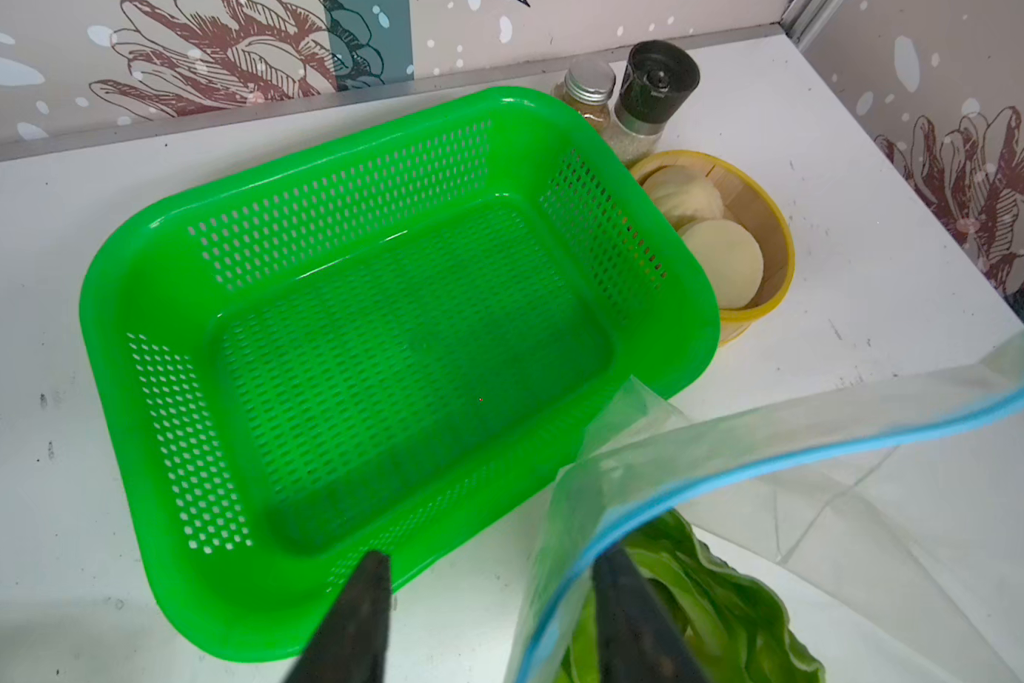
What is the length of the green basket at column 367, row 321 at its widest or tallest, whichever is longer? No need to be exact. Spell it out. thirty-eight centimetres
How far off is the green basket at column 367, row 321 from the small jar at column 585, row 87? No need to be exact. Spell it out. twenty-six centimetres
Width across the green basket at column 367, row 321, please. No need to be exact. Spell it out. twenty-seven centimetres
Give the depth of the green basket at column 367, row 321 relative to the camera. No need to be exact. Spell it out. forty-one centimetres
